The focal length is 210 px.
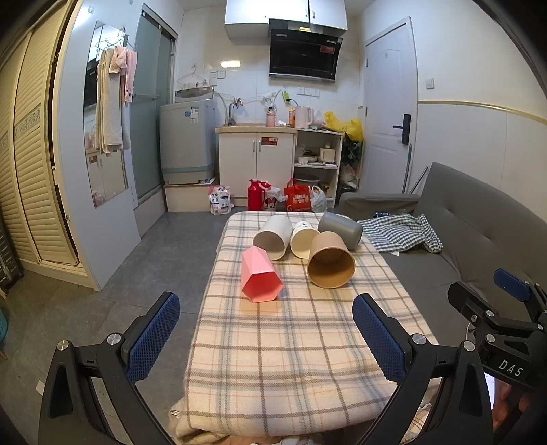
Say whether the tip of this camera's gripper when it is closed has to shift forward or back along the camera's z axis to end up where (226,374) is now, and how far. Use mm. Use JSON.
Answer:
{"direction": "forward", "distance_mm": 90}

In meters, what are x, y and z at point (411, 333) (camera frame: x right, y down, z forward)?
(0.244, 0.166, 0.261)

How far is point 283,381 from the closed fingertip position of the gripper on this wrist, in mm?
172

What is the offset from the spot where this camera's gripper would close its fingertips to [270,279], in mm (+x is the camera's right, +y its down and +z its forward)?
(8, 37, 198)

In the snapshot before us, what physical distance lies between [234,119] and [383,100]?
5.097 feet

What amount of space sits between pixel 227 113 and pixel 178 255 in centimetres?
158.7

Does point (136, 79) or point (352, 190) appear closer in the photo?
point (136, 79)

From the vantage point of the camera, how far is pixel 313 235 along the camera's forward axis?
17.41 inches

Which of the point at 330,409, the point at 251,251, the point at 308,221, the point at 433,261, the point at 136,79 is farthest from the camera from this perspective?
the point at 136,79

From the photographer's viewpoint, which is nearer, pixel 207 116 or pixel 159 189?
pixel 207 116

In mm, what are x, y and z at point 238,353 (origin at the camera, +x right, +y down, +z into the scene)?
(-38, 161, 251)

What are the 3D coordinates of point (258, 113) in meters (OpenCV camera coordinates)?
(-0.080, -1.313, 2.005)

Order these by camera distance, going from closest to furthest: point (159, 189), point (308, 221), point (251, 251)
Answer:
point (251, 251)
point (308, 221)
point (159, 189)

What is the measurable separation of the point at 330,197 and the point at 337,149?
53.8 centimetres

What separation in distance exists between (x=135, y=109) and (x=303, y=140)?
163.3 centimetres

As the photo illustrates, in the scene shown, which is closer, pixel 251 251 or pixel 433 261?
pixel 251 251

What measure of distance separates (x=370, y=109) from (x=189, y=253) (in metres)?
2.190

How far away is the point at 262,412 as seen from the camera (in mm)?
176

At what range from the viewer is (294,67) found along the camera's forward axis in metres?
1.675

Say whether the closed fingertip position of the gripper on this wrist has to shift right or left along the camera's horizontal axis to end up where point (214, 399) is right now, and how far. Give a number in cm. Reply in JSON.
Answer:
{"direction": "left", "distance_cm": 6.1}

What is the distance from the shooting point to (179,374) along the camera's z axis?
610 millimetres

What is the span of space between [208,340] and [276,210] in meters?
1.718

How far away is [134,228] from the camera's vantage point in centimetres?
136.3

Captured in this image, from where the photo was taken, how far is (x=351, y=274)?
1.182 feet

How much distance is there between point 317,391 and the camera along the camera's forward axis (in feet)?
0.654

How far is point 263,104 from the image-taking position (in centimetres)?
196.1

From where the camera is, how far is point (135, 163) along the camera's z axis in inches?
54.13
